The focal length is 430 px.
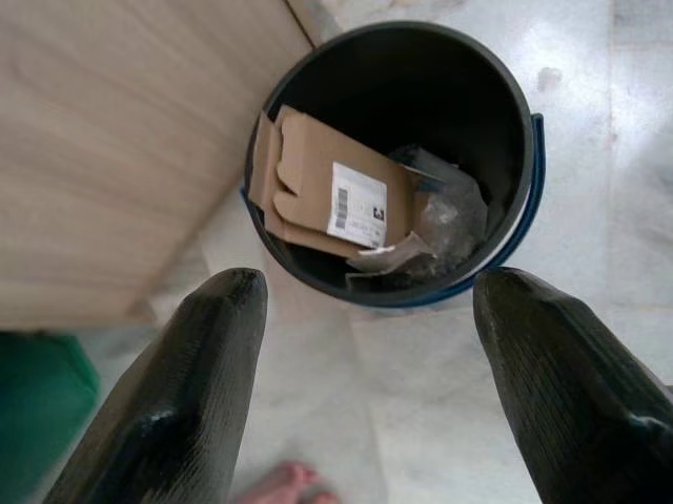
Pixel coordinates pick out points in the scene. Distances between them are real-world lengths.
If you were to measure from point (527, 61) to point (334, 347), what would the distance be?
0.551m

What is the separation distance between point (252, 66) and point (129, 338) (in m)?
0.588

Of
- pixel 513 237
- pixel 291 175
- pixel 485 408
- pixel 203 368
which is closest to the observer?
pixel 203 368

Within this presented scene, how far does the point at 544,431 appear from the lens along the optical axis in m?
0.070

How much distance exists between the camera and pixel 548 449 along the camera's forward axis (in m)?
0.069

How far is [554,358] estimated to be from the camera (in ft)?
0.218

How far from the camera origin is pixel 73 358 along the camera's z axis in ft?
2.907

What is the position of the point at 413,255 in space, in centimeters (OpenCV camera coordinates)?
(10.4, 0.5, 58.6)

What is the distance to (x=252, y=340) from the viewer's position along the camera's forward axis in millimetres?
89

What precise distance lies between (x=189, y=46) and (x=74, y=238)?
30.6 centimetres

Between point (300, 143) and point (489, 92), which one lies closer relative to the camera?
point (489, 92)

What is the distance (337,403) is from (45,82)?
0.573 m

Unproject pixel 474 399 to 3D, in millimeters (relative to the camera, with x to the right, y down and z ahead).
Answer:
(200, 217, 623)

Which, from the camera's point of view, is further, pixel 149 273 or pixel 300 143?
pixel 149 273

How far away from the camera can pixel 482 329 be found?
100 millimetres

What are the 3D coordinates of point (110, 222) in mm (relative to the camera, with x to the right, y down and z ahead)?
(-332, -43, 622)

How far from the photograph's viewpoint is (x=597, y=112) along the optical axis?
627 millimetres

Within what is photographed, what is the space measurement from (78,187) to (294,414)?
1.536 ft

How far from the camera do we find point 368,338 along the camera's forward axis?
27.06 inches

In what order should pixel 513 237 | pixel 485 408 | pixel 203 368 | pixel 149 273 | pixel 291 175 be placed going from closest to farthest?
pixel 203 368 → pixel 513 237 → pixel 291 175 → pixel 485 408 → pixel 149 273

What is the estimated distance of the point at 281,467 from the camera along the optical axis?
67.9 centimetres

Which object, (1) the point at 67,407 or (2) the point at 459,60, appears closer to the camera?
(2) the point at 459,60

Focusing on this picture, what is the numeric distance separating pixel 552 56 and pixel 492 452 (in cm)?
60.3
